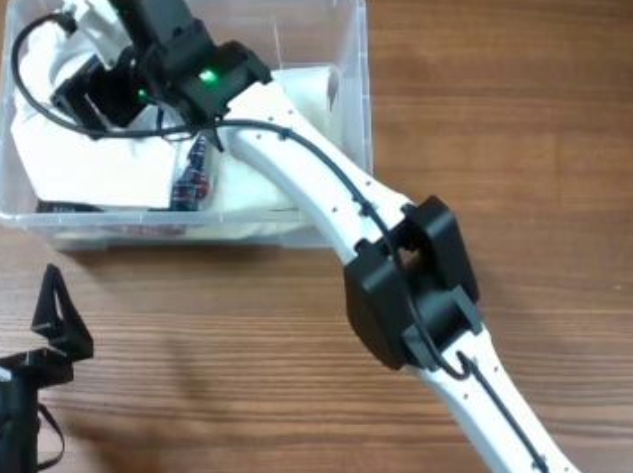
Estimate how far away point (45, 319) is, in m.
0.686
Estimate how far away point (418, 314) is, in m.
0.632
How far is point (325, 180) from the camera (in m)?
0.626
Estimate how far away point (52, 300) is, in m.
0.706
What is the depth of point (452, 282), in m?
0.627
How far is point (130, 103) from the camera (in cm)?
83.0
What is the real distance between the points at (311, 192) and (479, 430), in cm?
23.6
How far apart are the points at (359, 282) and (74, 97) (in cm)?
38.7
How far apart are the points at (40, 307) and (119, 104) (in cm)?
23.5
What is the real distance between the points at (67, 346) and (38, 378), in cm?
3.9
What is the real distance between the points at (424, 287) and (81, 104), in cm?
39.8
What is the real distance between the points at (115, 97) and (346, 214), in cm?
32.3
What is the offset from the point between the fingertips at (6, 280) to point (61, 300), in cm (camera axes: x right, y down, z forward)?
5.6, 1.7, -1.7
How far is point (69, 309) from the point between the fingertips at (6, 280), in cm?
7.0
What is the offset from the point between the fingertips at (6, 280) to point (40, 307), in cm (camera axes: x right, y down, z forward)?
4.7, 2.1, -5.4
